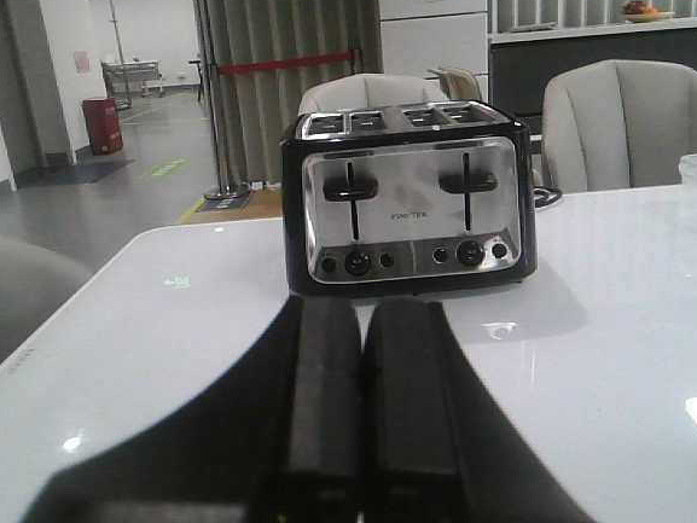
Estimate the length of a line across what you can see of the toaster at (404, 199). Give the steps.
Physical span ≈ 25.1 cm
Endpoints: (283, 208), (531, 190)
Apparent span = √((531 − 283)² + (208 − 190)²) = 249 px
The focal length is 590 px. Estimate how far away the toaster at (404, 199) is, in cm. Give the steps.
Distance = focal length × physical span / apparent span = 590 × 25.1 / 249 = 59.5 cm
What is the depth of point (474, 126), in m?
0.585
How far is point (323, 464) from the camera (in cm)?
7.4
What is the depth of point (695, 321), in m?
0.535
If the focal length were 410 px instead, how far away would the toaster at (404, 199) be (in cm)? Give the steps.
Distance = focal length × physical span / apparent span = 410 × 25.1 / 249 = 41.3 cm
